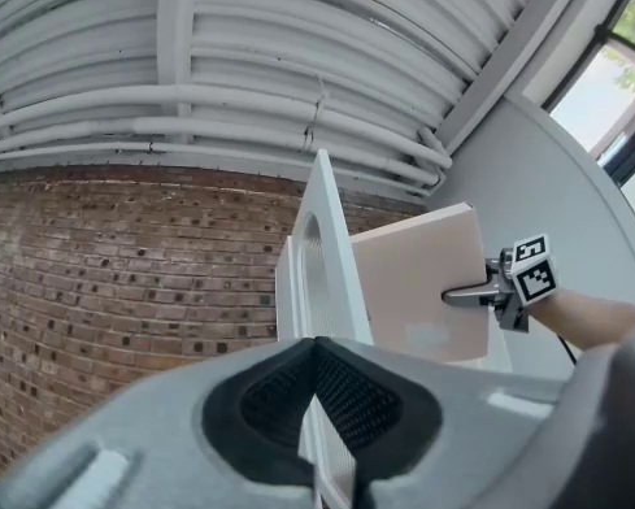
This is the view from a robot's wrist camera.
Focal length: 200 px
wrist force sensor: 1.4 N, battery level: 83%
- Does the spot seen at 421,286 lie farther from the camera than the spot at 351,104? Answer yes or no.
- No
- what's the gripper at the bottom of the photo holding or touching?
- maybe the edge of a white panel
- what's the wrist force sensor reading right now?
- the wrist force sensor is reading 1.4 N.
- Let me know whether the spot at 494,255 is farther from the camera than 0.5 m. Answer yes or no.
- Yes
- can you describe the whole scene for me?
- the camera is looking up past a gripper at a white panel-like object and a pale pinkish panel, inside a room with a brick wall and a white corrugated ceiling. on the right, an arm reaches in with another gripper that has black and white square markers on it and is gripping the pale panel. there's a plain light wall and part of a window in the upper right.
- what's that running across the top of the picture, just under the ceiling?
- those are white pipes running along below the corrugated ceiling.
